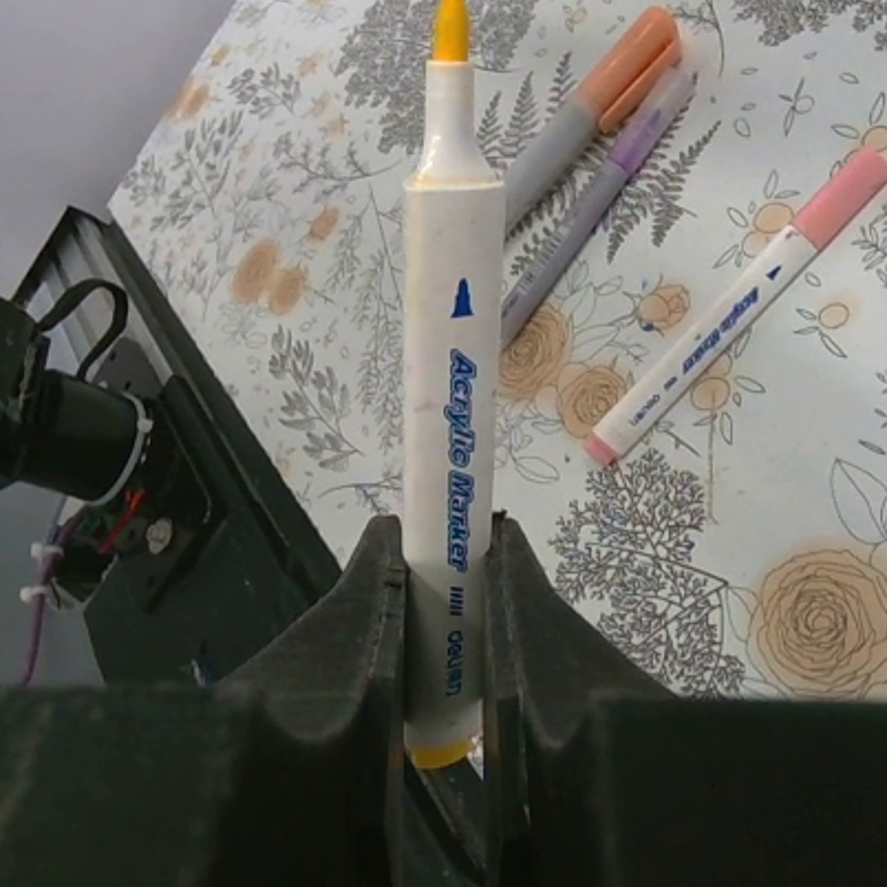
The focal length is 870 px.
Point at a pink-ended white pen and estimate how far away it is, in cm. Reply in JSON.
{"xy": [835, 208], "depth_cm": 25.4}
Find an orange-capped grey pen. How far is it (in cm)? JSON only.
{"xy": [647, 49], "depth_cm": 31.2}
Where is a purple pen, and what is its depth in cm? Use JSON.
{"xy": [671, 93], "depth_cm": 31.1}
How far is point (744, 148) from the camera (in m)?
0.291
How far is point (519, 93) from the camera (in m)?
0.380
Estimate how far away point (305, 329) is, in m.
0.426
